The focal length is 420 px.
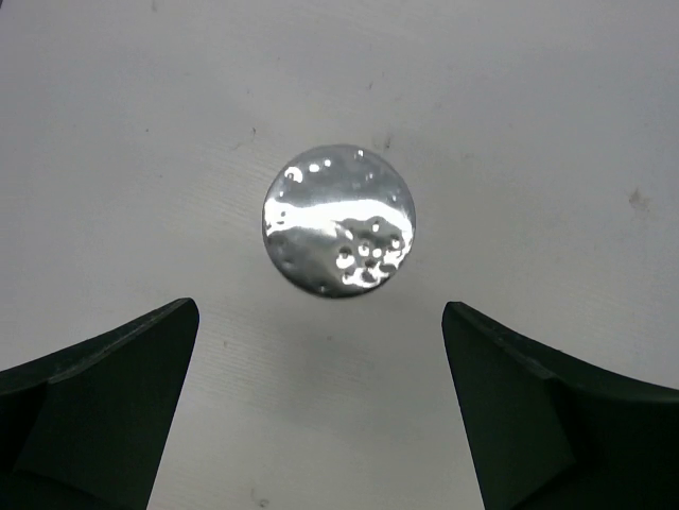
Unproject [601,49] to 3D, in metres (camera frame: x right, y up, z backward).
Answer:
(0.196, 0.156, -0.301)

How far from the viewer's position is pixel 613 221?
11.95 inches

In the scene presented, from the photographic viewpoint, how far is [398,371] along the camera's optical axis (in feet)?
0.981

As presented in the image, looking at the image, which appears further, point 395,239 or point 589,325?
point 589,325

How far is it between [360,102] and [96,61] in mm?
188

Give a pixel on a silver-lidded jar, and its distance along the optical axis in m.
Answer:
[340,220], 0.148 m

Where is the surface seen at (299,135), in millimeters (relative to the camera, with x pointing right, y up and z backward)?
(-25, 89, -294)

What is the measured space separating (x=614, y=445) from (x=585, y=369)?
2.7cm

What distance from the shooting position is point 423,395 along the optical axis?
0.300 m

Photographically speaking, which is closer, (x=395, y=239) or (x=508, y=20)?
(x=395, y=239)

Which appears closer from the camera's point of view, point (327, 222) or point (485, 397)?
point (485, 397)

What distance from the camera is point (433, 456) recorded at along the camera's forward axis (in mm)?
301

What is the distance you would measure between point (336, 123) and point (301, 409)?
0.205 meters

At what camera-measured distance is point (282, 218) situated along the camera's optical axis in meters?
0.148

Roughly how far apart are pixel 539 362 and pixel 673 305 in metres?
0.302

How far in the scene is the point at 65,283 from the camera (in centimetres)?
28.9

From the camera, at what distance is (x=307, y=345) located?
296 millimetres

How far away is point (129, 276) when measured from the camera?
11.45 inches
